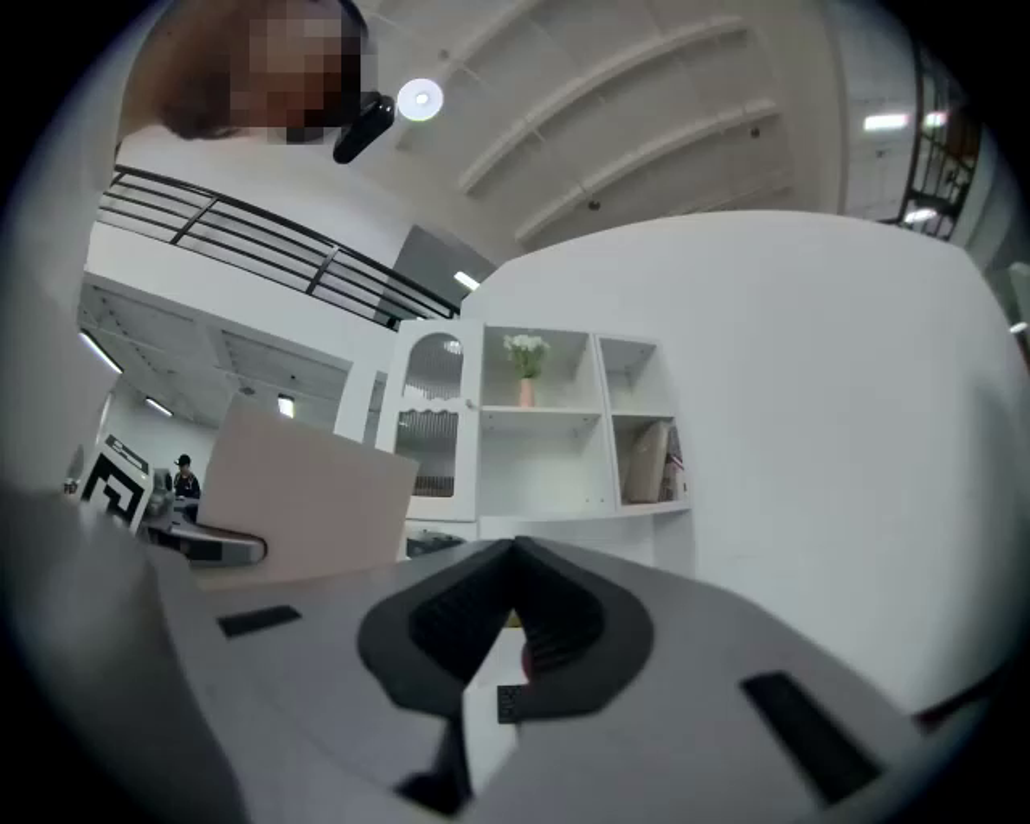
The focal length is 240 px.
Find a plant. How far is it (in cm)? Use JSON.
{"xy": [527, 350], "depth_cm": 79.9}
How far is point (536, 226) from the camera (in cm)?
416.7
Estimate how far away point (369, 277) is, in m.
2.18
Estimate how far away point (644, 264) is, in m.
1.20
